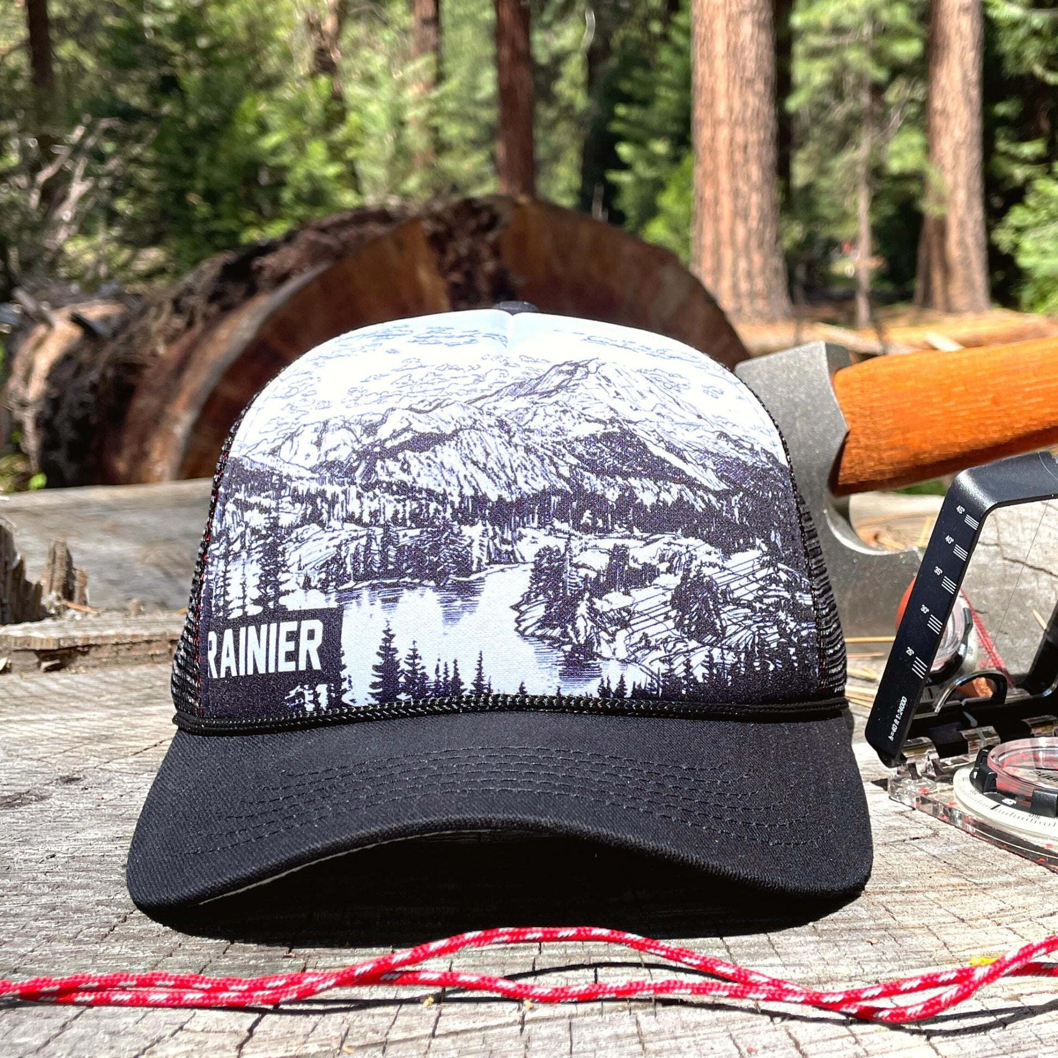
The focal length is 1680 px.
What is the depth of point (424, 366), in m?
0.449
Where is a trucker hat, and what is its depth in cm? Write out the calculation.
Location: (504, 616)
Edge pixels: (186, 627), (837, 616)
Span in pixels = √((837 - 186)² + (627 - 616)²) = 651 px
Actual span ≈ 15.8 cm
Depth = focal length × actual span / span in pixels = 1680 × 15.8 / 651 = 40.8 cm
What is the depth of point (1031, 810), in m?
0.411
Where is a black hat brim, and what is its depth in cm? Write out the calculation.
Location: (508, 786)
Edge pixels: (148, 802), (862, 791)
Span in pixels = √((862 - 148)² + (802 - 791)²) = 714 px
Actual span ≈ 16.0 cm
Depth = focal length × actual span / span in pixels = 1680 × 16.0 / 714 = 37.6 cm
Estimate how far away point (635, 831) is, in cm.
35.9
